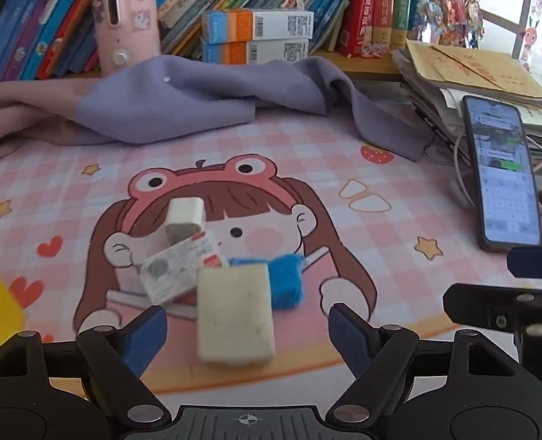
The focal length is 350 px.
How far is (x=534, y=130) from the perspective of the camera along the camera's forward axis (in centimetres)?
30.1

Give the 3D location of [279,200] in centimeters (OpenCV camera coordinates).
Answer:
(0.8, -1.7, 30.2)

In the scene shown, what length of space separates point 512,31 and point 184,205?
24.43 inches

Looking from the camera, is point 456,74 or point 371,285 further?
point 456,74

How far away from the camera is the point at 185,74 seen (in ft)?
1.175

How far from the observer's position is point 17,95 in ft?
1.019

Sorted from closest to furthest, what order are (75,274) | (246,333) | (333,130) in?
(246,333) → (75,274) → (333,130)

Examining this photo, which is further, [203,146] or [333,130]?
[333,130]

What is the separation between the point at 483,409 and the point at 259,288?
0.140 metres

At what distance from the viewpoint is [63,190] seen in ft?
0.982

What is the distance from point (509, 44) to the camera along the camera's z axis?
0.465 metres

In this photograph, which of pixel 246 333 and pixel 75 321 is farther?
pixel 75 321

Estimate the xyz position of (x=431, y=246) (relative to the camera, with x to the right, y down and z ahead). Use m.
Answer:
(0.133, 0.021, 0.270)

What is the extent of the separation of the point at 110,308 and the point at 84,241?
0.074 meters

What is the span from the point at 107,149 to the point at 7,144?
151mm

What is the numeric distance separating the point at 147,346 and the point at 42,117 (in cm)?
35.3

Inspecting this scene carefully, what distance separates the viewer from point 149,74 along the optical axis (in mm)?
339

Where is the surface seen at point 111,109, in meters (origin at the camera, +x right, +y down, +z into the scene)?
(-0.161, -0.114, 0.320)

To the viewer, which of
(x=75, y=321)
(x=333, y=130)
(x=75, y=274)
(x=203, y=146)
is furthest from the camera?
(x=333, y=130)

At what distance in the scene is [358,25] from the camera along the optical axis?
18.80 inches

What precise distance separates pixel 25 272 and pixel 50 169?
147 millimetres

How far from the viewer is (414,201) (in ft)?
1.025

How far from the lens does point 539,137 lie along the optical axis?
304 mm
